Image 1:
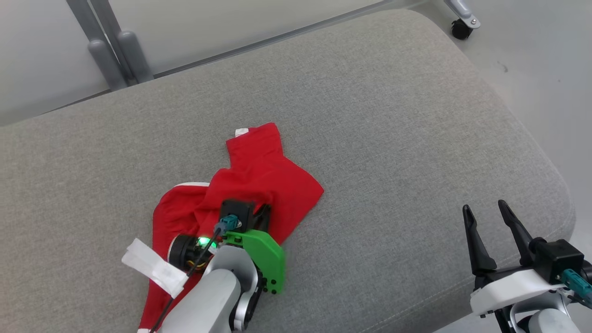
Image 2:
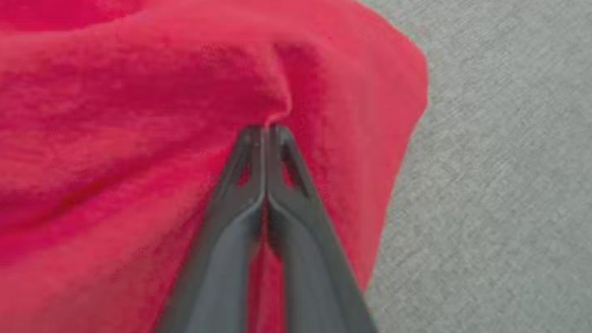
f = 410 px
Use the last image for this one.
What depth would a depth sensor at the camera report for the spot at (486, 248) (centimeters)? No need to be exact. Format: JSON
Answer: {"result_cm": 15}
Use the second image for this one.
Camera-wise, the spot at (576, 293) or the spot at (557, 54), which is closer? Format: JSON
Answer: {"result": "spot at (576, 293)"}
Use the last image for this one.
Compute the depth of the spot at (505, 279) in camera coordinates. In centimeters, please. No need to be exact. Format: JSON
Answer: {"result_cm": 15}
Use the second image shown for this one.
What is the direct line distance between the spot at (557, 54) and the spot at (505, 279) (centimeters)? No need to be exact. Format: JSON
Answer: {"result_cm": 12}
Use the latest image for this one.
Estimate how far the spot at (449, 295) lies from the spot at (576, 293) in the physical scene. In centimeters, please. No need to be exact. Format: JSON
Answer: {"result_cm": 5}
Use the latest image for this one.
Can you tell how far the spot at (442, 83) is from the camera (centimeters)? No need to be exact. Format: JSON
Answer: {"result_cm": 18}
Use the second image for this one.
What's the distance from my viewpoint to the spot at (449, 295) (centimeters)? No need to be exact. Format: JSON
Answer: {"result_cm": 14}
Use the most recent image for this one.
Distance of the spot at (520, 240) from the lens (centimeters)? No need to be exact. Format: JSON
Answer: {"result_cm": 16}
